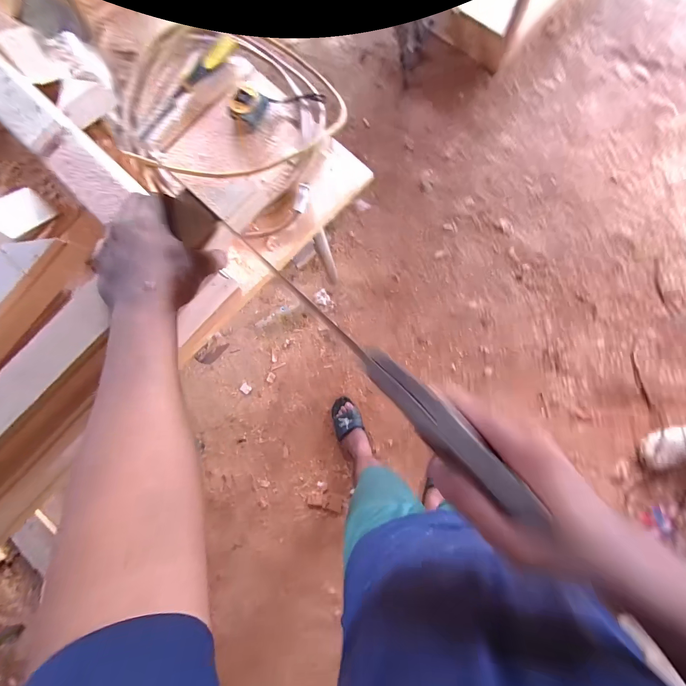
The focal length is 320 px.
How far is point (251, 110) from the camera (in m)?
0.549
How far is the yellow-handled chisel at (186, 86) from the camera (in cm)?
58.7
